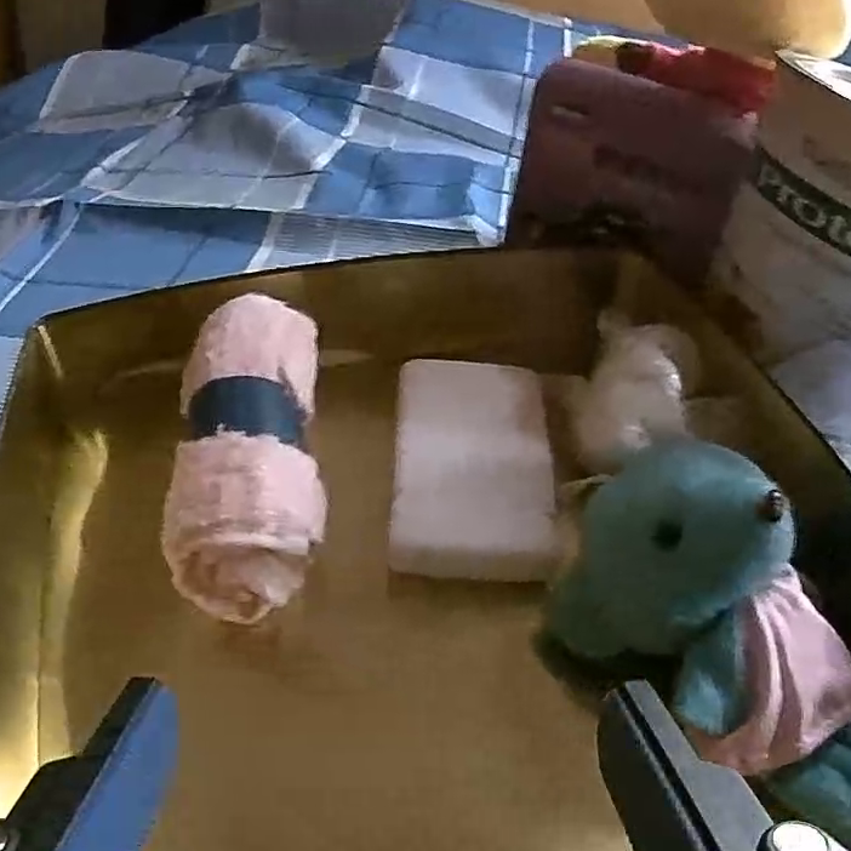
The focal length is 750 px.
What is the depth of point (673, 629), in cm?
20.2
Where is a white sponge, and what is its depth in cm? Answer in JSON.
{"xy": [473, 481], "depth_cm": 25.6}
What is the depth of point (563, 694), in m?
0.222
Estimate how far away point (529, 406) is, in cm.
28.2
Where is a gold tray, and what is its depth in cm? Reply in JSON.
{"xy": [394, 809], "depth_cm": 19.7}
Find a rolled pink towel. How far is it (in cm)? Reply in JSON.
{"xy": [249, 481], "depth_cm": 22.7}
